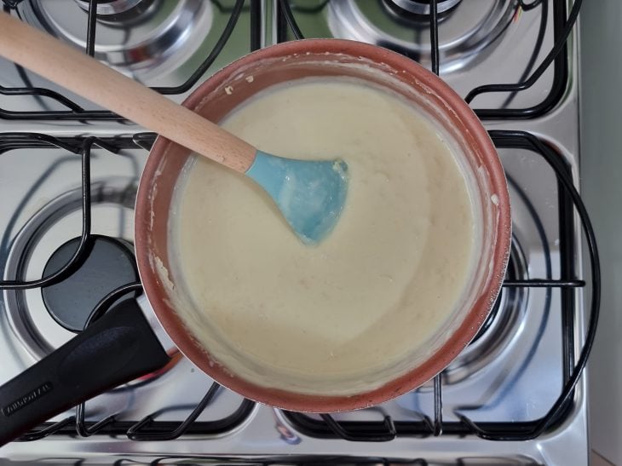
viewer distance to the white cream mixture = 0.521 metres
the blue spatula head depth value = 0.502 metres
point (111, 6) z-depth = 0.538 metres
